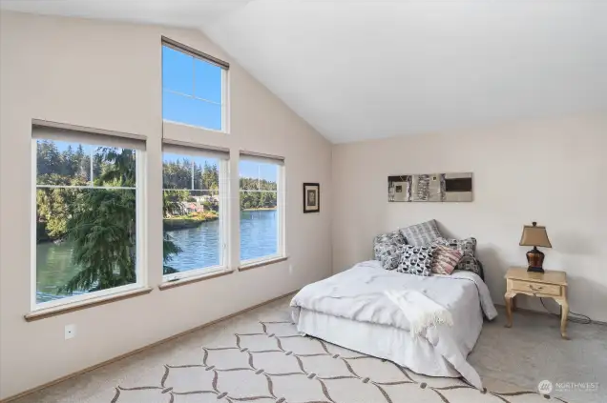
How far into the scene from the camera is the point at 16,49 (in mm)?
2395

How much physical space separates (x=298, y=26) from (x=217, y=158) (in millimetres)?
1646

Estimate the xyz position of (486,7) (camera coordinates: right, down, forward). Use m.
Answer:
(1.43, -1.52, 2.66)

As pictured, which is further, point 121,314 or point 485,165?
point 485,165

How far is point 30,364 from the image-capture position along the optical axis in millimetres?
2453

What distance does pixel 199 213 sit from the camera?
12.5 feet

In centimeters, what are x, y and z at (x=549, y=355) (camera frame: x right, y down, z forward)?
(214, 135, 298)

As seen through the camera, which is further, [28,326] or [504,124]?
[504,124]

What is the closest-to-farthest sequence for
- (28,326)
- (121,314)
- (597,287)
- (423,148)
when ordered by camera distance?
1. (28,326)
2. (121,314)
3. (597,287)
4. (423,148)

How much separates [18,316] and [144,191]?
4.36ft

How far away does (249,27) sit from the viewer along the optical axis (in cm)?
347

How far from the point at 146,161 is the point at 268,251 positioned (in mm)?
2087

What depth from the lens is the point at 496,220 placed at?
14.1 feet

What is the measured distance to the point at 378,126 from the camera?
490cm

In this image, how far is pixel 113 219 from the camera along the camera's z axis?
307cm

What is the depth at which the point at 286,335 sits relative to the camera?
3.44m

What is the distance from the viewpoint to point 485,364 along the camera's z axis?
9.33 feet

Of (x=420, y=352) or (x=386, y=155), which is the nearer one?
(x=420, y=352)

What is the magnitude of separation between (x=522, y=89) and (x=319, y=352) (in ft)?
11.2

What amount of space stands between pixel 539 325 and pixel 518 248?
915mm

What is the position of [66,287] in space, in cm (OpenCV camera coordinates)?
(-194, 70, 279)

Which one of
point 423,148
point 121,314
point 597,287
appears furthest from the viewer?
point 423,148

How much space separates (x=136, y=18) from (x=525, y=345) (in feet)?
15.1
